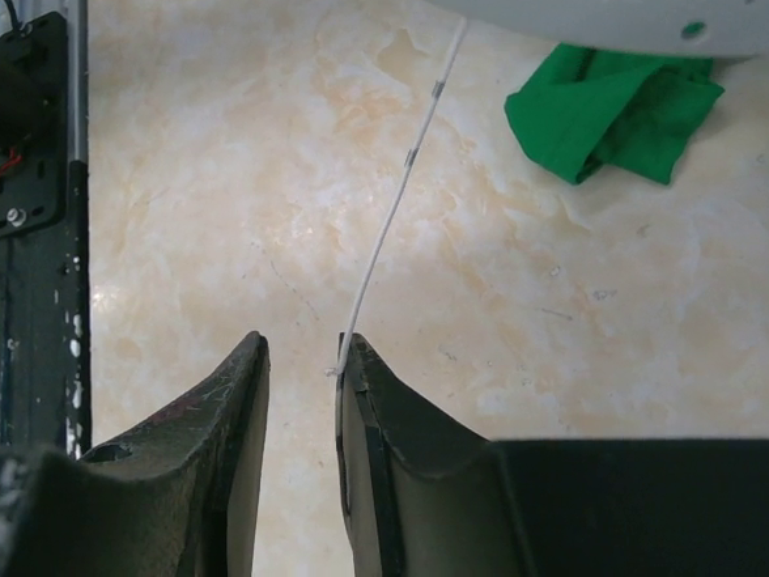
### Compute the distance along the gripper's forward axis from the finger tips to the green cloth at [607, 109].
144 millimeters

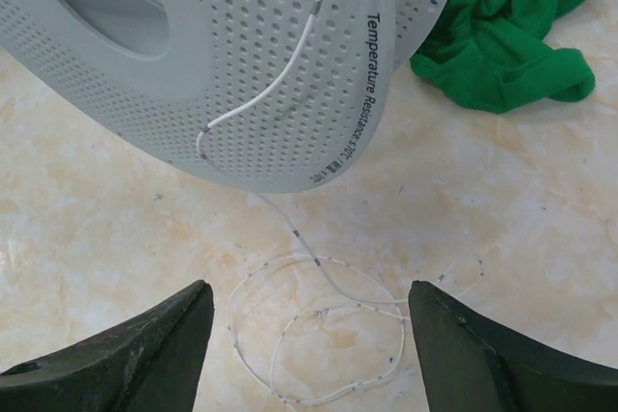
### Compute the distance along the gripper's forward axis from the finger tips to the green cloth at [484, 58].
238 millimeters

